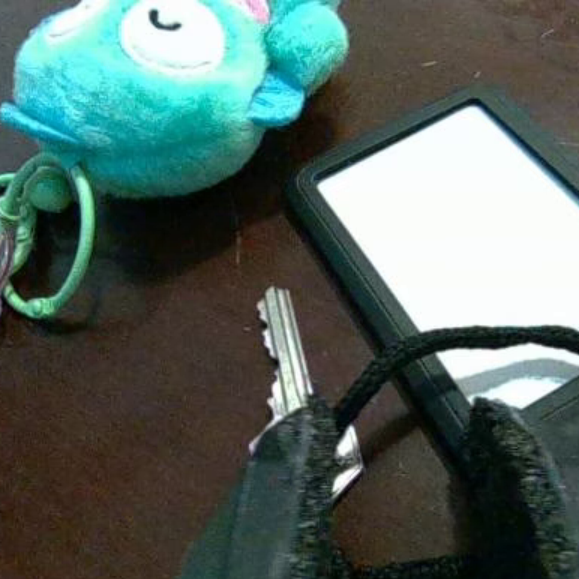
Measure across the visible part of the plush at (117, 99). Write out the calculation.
Actual size: about 6.9 cm
Opposite edges: (14, 99), (305, 99)
Size in the image = 305 - 14 = 291 px
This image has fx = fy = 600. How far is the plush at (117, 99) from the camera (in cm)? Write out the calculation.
Depth = focal length * actual size / size in the image = 600 * 6.9 / 291 = 14.2 cm
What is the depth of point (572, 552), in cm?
6.9
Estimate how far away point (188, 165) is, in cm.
14.2
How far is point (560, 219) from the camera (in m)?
0.139
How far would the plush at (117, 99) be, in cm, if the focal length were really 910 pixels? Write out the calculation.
Depth = focal length * actual size / size in the image = 910 * 6.9 / 291 = 21.6 cm
